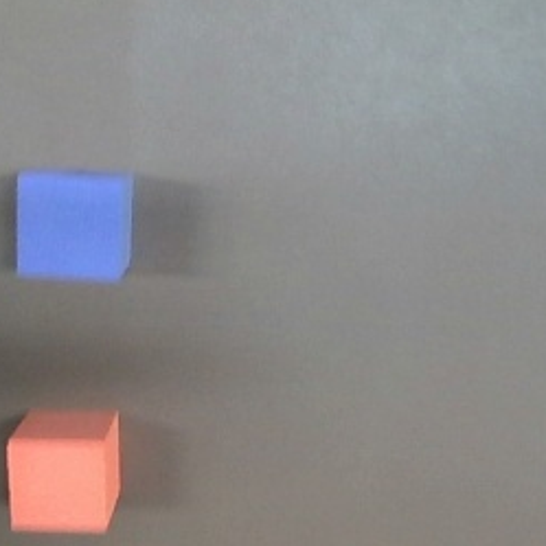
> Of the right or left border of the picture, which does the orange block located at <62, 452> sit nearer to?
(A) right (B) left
B
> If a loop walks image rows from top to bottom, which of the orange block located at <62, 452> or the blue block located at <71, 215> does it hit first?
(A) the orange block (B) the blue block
B
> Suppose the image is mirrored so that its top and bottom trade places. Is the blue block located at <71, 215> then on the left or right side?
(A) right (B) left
B
